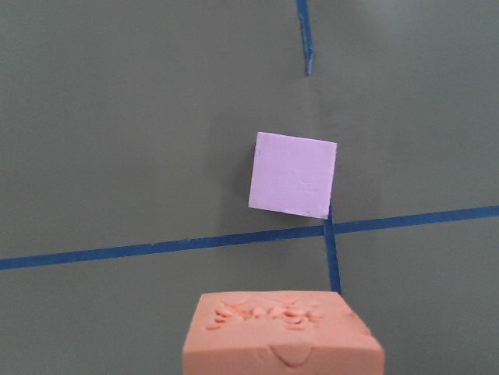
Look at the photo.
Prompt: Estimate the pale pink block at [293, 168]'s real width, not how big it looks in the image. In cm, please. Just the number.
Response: 6.2

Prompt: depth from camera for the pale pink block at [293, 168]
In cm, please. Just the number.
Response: 28.1

